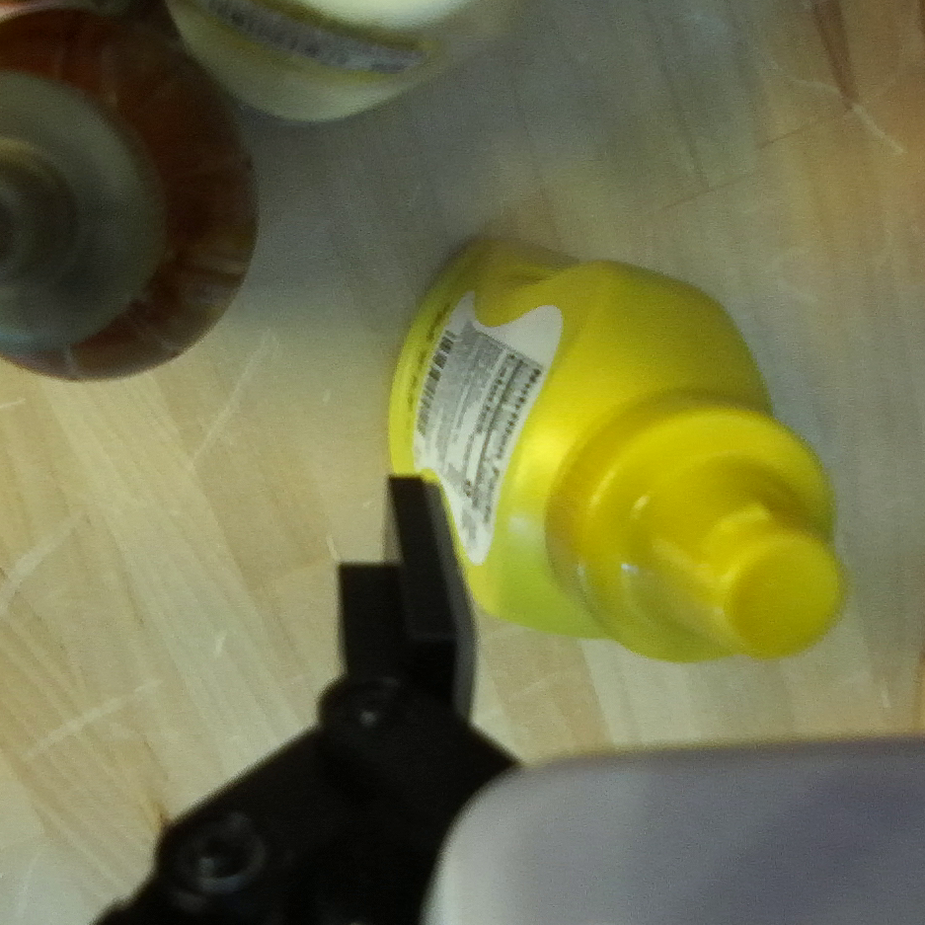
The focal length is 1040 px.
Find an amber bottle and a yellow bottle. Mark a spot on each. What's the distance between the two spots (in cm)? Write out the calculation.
Amber bottle: at (66, 174), depth ≈ 11.1 cm
Yellow bottle: at (639, 496), depth ≈ 14.7 cm
Difference across the image ≈ 8.1 cm
Depth difference = 14.7 − 11.1 = 3.6 cm
Straight-line distance = √(difference across the image² + depth difference²) = √(8.1² + 3.6²) = 8.9 cm
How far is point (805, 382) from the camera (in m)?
0.29
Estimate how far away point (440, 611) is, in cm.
12.9
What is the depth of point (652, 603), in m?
0.15
